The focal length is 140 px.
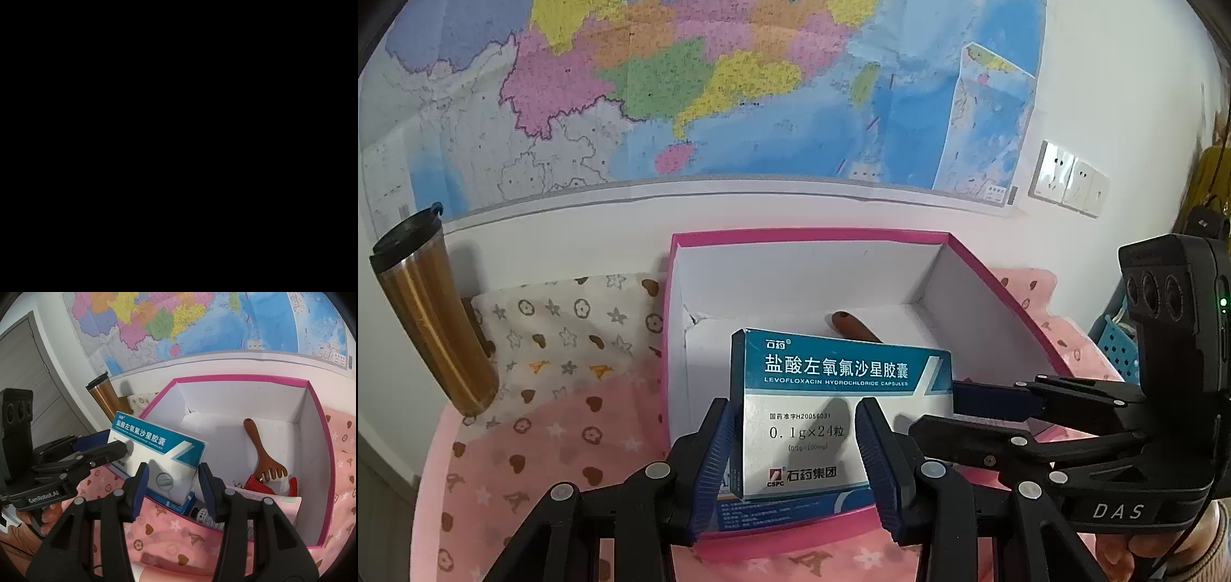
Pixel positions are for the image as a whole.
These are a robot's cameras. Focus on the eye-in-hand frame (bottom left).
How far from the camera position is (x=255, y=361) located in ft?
0.668

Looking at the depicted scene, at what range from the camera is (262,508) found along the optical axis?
0.056 metres

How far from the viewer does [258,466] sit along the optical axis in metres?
0.188

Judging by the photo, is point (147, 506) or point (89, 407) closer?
point (147, 506)

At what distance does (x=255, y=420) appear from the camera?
0.254 meters

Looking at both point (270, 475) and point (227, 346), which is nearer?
point (270, 475)

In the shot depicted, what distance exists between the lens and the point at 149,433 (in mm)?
137

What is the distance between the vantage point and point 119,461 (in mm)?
148

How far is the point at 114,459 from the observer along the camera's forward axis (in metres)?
0.126

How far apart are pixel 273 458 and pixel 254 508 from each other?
0.585 feet

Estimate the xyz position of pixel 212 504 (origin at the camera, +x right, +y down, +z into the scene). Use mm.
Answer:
(24, 43, 70)

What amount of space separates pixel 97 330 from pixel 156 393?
0.353 m

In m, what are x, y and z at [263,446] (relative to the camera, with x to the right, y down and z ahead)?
(0.157, 0.025, 0.201)

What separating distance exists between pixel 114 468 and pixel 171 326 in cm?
30.3

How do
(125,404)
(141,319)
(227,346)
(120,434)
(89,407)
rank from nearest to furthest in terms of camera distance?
1. (120,434)
2. (227,346)
3. (141,319)
4. (125,404)
5. (89,407)

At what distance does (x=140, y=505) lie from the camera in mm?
79

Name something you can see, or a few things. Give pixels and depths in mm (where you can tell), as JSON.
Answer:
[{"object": "grey door", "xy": [27, 365]}, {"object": "pale tube", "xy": [168, 576]}, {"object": "open pink storage box", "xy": [240, 378], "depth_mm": 217}, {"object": "white packet", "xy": [283, 506]}, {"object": "bronze tumbler", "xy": [104, 399], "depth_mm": 393}, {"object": "wooden comb", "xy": [263, 455], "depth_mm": 192}]

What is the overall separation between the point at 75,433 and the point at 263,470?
1511 mm
